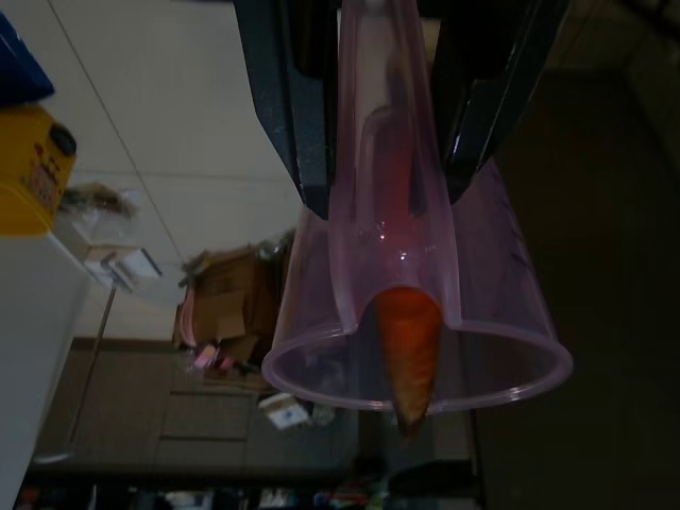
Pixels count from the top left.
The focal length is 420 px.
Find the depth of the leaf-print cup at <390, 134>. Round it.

There isn't a leaf-print cup in this view.

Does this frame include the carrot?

yes

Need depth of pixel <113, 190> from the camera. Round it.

roughly 120 cm

